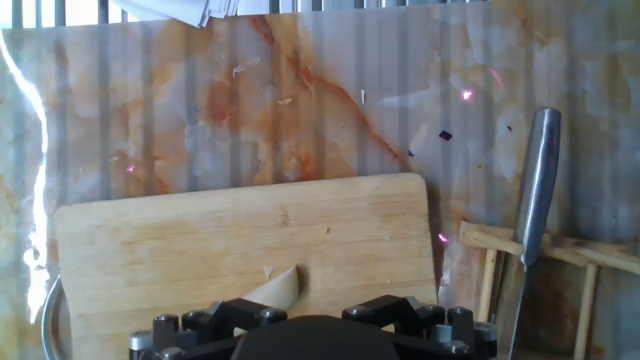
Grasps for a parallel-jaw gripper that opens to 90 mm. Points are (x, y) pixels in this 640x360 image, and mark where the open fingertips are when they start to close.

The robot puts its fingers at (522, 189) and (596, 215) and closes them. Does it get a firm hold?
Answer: No

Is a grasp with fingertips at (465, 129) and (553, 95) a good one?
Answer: No

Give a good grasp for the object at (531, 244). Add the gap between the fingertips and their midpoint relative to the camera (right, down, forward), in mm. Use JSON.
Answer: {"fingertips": [[489, 164], [561, 192]], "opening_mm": 62, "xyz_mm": [161, 2, 361]}

